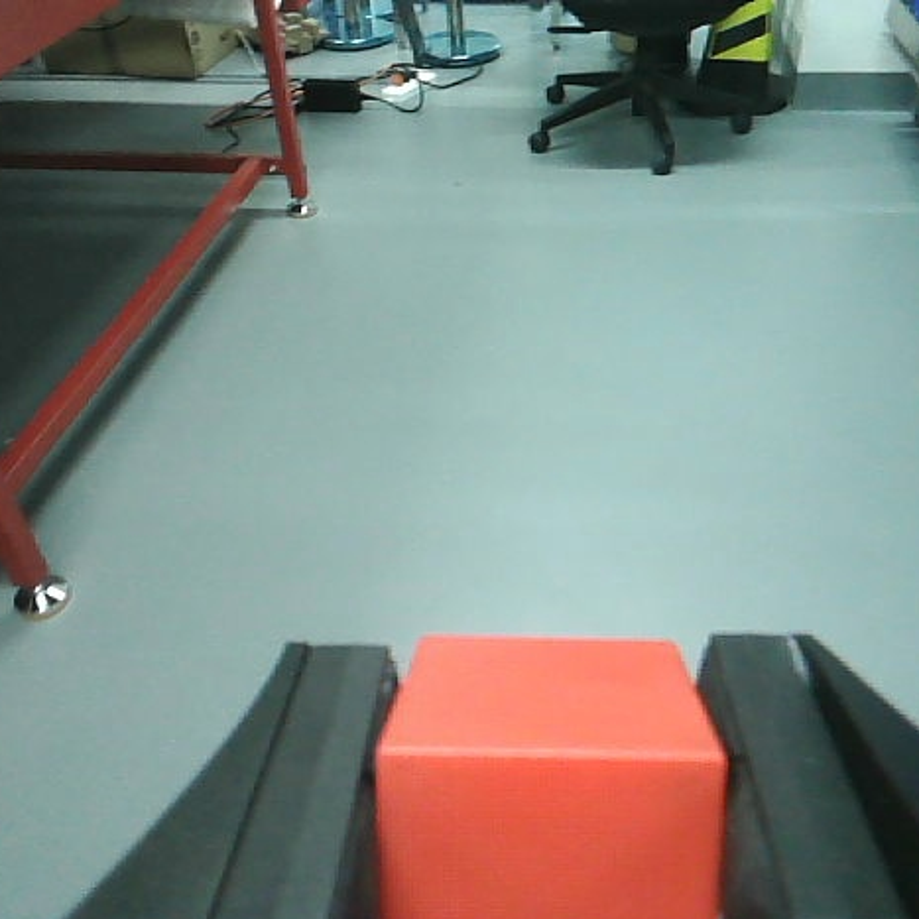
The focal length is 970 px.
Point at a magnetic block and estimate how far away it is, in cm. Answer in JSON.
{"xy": [551, 788], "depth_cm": 9.6}
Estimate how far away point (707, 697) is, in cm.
10.8
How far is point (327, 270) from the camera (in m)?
2.252
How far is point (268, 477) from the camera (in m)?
1.686
